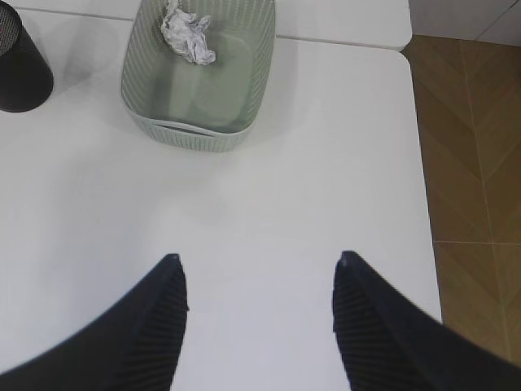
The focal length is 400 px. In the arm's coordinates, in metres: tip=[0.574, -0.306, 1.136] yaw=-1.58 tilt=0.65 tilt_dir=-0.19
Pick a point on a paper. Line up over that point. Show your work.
Paper: pixel (183, 30)
Where the gripper would land: (211, 266)
Error right in the image ≈ -0.039 m
Error up in the image ≈ 0.280 m
Image right, in the arm's axes = (cos(yaw), sin(yaw)) = (cos(-1.58), sin(-1.58)) = (-0.009, -1.000)
Image up, in the arm's axes = (-sin(yaw), cos(yaw)) = (1.000, -0.009)
Move = error right · image right + error up · image up = -0.039 · (-0.009, -1.000) + 0.280 · (1.000, -0.009) = (0.280, 0.036) m
Goal = tip + move = (0.574, -0.306) + (0.280, 0.036) = (0.854, -0.270) m
Distance to move = √(0.280² + 0.036²) = 0.282 m
Lined up already (within 0.02 m)? 0.282 ≥ 0.02, so no
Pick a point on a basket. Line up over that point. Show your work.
Basket: pixel (199, 107)
Where the gripper would land: (211, 266)
Error right in the image ≈ -0.017 m
Error up in the image ≈ 0.202 m
Image right, in the arm's axes = (cos(yaw), sin(yaw)) = (cos(-1.58), sin(-1.58)) = (-0.009, -1.000)
Image up, in the arm's axes = (-sin(yaw), cos(yaw)) = (1.000, -0.009)
Move = error right · image right + error up · image up = -0.017 · (-0.009, -1.000) + 0.202 · (1.000, -0.009) = (0.202, 0.015) m
Goal = tip + move = (0.574, -0.306) + (0.202, 0.015) = (0.776, -0.291) m
Distance to move = √(0.202² + 0.015²) = 0.203 m
Lined up already (within 0.02 m)? 0.203 ≥ 0.02, so no
